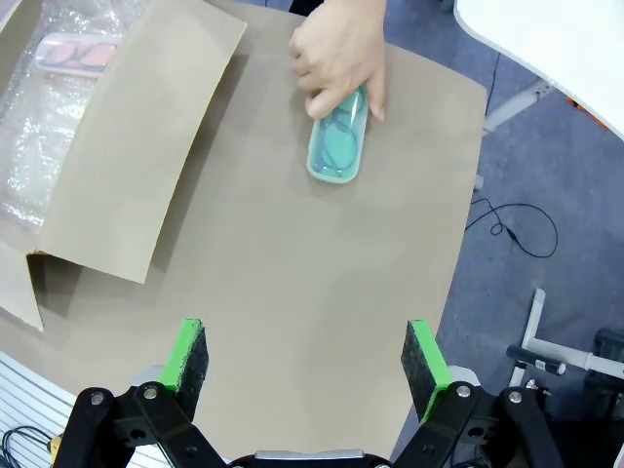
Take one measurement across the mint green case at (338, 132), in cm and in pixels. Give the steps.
True size ≈ 6.3 cm
Edge pixels: (312, 128), (364, 137)
Size in pixels = √((364 − 312)² + (137 − 128)²) = 53 px
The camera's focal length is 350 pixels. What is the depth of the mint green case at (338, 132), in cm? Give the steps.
Depth = focal length × true size ÷ size in pixels = 350 × 6.3 ÷ 53 = 41.6 cm
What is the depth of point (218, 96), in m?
0.42
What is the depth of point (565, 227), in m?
1.41
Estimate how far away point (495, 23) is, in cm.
48.3
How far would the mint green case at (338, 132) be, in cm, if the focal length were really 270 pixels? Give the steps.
Depth = focal length × true size ÷ size in pixels = 270 × 6.3 ÷ 53 = 32.1 cm
